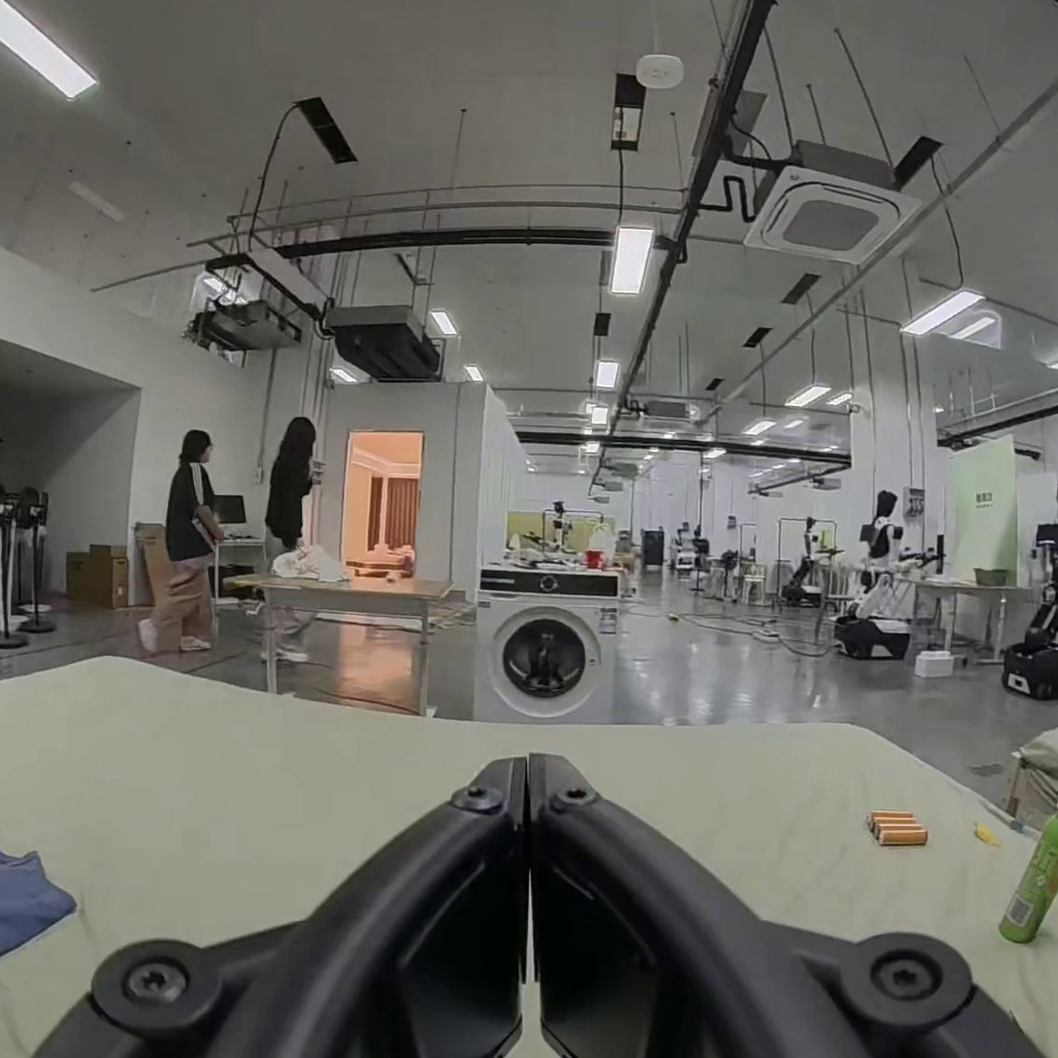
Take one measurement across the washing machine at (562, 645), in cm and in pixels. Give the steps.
Physical size ≈ 57.2 cm
Edges: (478, 643), (613, 647)
Size in pixels = √((613 - 478)² + (647 - 643)²) = 135 px
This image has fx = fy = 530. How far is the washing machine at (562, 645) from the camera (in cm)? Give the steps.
Distance from the camera = focal length × physical size / size in pixels = 530 × 57.2 / 135 = 224.6 cm
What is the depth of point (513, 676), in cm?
225.5
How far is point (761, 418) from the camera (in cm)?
870.3
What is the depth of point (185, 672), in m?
2.910
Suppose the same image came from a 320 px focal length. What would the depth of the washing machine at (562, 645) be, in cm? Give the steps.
Distance from the camera = focal length × physical size / size in pixels = 320 × 57.2 / 135 = 135.6 cm
